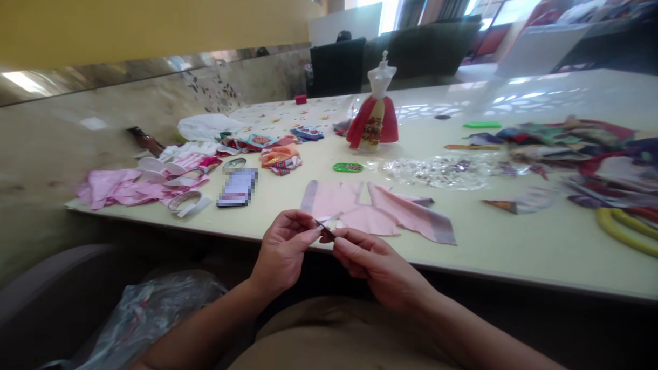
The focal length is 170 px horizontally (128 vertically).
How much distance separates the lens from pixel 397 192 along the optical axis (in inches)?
15.32

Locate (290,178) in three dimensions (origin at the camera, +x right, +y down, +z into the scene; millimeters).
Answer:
(-107, -24, 450)

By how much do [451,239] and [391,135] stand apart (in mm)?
372

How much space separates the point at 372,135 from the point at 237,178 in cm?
40.5

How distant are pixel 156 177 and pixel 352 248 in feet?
2.055

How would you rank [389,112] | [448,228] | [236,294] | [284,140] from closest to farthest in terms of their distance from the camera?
[236,294] → [448,228] → [389,112] → [284,140]

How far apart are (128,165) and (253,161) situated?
1.688 feet

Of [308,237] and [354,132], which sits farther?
[354,132]

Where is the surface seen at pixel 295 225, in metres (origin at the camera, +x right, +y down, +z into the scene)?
(-0.049, 0.078, 0.236)

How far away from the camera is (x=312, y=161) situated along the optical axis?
514 mm

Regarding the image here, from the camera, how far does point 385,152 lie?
53.2 cm

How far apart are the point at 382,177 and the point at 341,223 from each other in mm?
189

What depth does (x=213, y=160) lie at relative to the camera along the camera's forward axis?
0.520 m

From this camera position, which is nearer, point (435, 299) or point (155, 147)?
point (435, 299)

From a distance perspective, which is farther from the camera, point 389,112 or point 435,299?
point 389,112

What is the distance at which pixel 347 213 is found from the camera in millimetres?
340

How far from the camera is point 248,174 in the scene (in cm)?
46.4

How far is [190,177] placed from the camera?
1.432ft

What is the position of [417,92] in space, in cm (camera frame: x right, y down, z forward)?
(61.3, -86.7, 136.6)

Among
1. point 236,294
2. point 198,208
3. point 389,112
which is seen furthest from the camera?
point 389,112

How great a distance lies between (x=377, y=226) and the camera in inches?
12.40

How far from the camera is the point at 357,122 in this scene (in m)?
0.478

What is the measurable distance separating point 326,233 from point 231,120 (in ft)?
3.156
